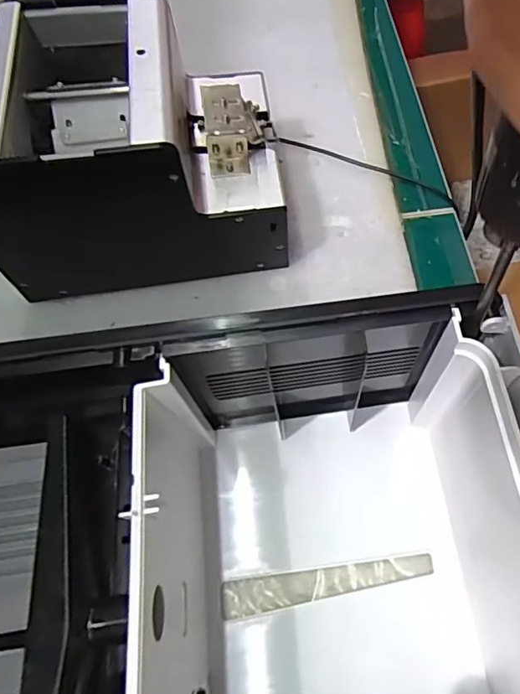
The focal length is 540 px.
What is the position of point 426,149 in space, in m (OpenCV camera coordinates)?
(0.146, -0.174, 0.440)

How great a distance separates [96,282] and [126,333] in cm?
16.2

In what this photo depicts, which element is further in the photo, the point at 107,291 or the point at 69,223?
the point at 107,291

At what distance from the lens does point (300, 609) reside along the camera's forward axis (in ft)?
1.042

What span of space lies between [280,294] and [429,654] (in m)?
0.230

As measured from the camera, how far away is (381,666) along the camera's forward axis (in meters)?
0.303

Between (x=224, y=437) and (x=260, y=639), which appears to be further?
(x=224, y=437)

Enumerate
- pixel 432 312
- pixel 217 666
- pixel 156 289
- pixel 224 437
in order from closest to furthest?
1. pixel 432 312
2. pixel 217 666
3. pixel 224 437
4. pixel 156 289

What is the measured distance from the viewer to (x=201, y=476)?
34.6cm

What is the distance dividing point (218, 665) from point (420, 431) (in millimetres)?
164

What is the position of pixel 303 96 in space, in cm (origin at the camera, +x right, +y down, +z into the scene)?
(3.9, -22.6, 46.0)

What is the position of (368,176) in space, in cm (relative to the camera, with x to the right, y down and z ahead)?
(8.9, -14.0, 41.9)

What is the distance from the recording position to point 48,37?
33.3 cm

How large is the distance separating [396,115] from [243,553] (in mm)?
369

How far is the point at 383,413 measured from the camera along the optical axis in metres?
0.344

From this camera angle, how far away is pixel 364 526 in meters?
0.329

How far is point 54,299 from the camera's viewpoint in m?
0.402

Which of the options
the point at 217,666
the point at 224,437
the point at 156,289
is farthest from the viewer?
the point at 156,289

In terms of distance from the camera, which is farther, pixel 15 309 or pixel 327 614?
pixel 15 309

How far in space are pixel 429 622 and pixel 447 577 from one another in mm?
24

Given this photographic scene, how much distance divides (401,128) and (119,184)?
272mm

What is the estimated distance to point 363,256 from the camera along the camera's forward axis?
1.291ft

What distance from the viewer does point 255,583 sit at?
32.4 cm
